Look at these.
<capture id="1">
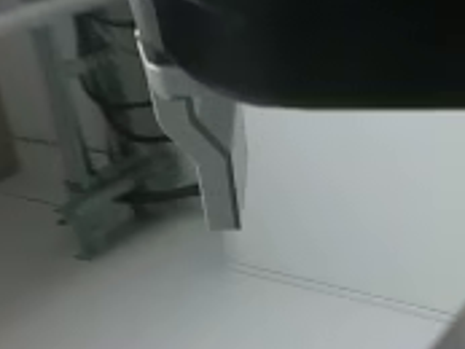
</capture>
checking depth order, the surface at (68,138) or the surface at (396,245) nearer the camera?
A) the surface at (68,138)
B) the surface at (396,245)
B) the surface at (396,245)
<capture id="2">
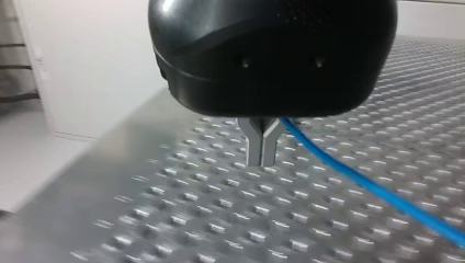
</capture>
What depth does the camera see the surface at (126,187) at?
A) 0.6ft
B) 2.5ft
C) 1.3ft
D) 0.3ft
A) 0.6ft
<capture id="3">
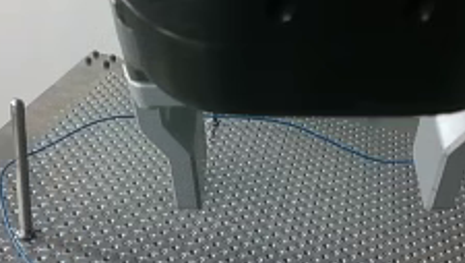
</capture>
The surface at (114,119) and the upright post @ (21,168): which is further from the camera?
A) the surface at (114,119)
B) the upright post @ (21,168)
A) the surface at (114,119)
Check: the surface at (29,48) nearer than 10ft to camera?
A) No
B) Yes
B) Yes
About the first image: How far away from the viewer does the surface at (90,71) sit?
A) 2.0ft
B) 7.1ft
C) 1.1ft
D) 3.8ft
B) 7.1ft
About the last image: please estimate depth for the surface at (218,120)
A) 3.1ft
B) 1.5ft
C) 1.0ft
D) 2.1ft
A) 3.1ft
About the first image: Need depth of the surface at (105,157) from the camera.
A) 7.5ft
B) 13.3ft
A) 7.5ft
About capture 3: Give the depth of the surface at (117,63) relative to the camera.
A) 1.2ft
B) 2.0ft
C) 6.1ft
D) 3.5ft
D) 3.5ft
